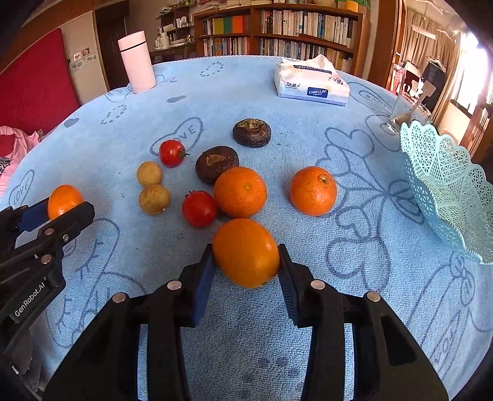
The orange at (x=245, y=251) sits 100 millimetres from the camera.
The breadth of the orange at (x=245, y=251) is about 35 millimetres.
